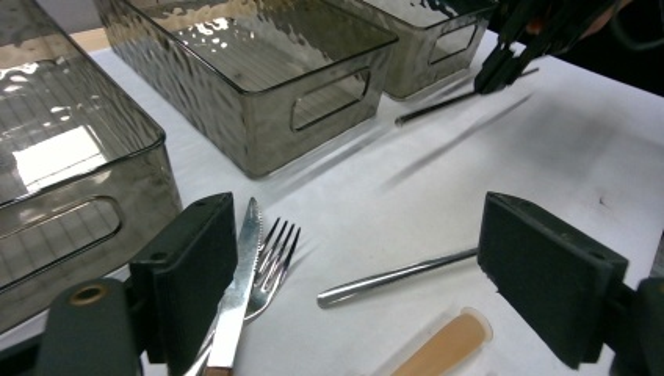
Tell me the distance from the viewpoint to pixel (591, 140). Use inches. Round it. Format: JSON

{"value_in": 14}

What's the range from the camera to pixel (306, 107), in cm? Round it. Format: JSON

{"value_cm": 33}

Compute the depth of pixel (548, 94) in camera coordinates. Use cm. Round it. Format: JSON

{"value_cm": 41}

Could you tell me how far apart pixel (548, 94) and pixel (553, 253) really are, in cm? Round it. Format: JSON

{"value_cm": 42}

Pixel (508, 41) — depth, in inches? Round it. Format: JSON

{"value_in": 11}

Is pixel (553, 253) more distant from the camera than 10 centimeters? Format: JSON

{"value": false}

